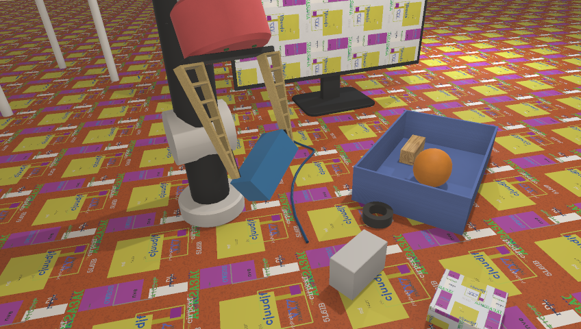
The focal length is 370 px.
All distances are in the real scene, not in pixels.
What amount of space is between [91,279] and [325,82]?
0.807 m

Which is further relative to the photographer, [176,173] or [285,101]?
[176,173]

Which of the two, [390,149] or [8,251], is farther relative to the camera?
[390,149]

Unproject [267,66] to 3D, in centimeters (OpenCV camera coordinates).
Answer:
(-2.3, -9.9, 37.6)

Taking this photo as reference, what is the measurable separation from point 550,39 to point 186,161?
1850 mm

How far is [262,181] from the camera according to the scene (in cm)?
34.3

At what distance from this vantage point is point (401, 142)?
2.946ft

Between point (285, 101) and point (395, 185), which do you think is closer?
point (285, 101)

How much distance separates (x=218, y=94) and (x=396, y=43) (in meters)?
0.591

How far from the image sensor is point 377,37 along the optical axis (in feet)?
3.573

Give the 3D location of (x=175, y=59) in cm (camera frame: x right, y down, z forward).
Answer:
(-16.0, -14.5, 51.2)

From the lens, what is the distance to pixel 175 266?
58.0cm

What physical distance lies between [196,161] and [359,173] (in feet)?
0.946

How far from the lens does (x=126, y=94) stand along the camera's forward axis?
4.197ft

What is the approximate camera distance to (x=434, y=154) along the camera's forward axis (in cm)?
69.6

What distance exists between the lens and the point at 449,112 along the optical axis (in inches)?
41.10

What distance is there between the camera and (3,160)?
90.6 cm
